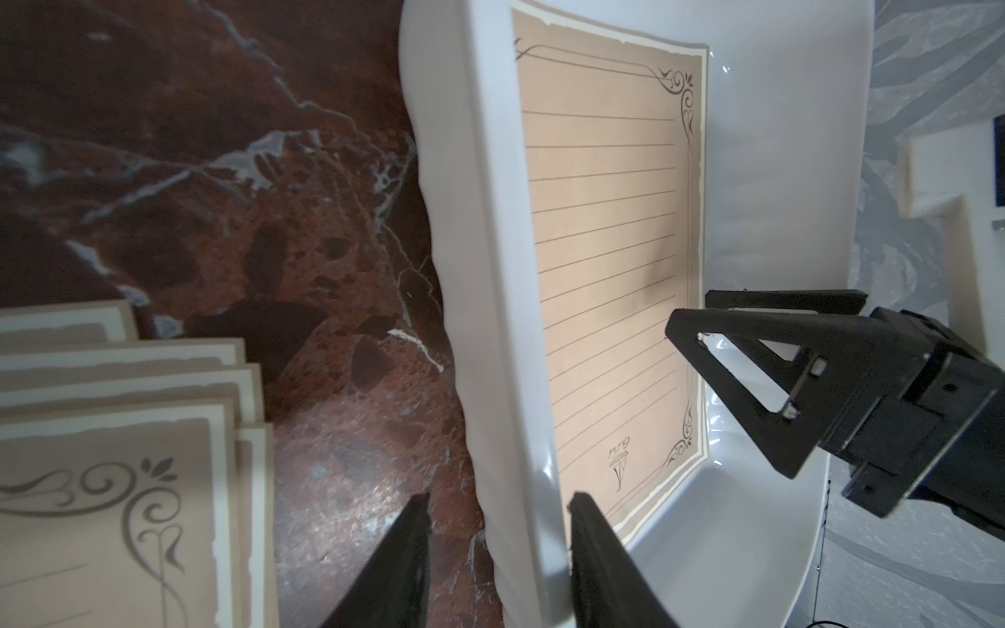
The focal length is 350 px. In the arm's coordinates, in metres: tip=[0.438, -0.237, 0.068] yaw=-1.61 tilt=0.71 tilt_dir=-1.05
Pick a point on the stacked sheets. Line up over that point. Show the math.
Stacked sheets: pixel (108, 490)
Spot straight below the gripper: (500, 511)
Offset right in the image ~ -0.082 m
Offset up in the image ~ 0.011 m
Image right, in the arm's axes = (cos(yaw), sin(yaw)) = (cos(-1.61), sin(-1.61)) = (-0.039, -0.999)
Image up, in the arm's axes = (-sin(yaw), cos(yaw)) = (0.999, -0.039)
Move = offset right * image right + offset up * image up = -0.082 * (-0.039, -0.999) + 0.011 * (0.999, -0.039) = (0.014, 0.081) m
Target = tip + move = (0.438, -0.237) + (0.014, 0.081) = (0.452, -0.156) m
Distance to move = sqrt(0.014**2 + 0.081**2) = 0.082 m
Lined up to begin with (within 0.02 m)? 0.082 >= 0.02, so no
